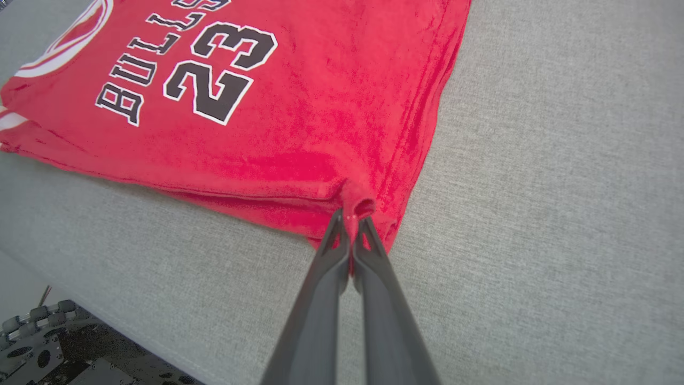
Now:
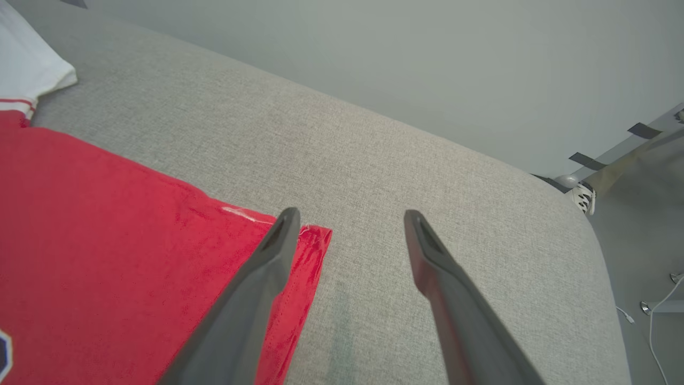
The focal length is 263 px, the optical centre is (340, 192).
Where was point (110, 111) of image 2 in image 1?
out of view
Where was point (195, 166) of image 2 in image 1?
out of view
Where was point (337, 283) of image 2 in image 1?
[510, 36]
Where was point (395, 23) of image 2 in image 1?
out of view
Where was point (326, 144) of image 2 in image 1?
out of view
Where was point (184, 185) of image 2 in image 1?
out of view
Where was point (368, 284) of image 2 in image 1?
[542, 34]
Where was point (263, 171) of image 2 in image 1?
out of view
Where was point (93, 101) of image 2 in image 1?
out of view
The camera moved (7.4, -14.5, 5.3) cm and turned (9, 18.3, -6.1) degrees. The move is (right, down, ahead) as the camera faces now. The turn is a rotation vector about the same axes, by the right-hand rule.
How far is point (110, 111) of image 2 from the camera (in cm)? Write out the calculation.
Same point in image 1: out of view, so can't triangulate
Depth ≈ 23.0 cm
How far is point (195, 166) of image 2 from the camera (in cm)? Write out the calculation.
Same point in image 1: out of view, so can't triangulate
Depth ≈ 22.1 cm
